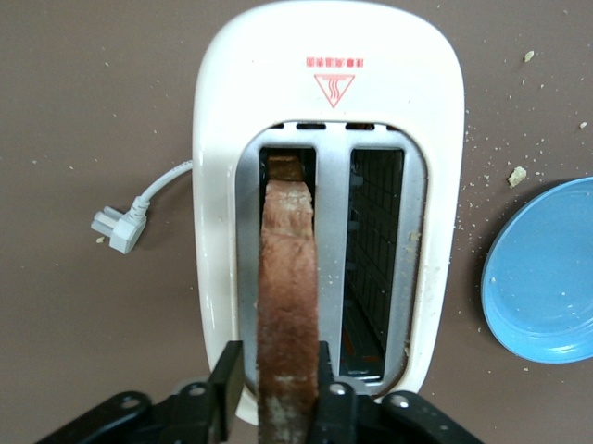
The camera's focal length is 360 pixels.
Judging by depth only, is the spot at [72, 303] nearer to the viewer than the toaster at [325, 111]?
Nope
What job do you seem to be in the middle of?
Handling bread at the toaster
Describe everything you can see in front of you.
A white two-slot toaster stands on a brown surface, with a slice of bread at its left slot between two black gripper fingers. A white plug lies to the left, and part of a blue plate or shallow bowl shows on the right. Crumbs are scattered around the surface.
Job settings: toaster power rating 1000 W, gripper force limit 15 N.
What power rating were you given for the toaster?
1000 W
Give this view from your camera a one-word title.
Toaster
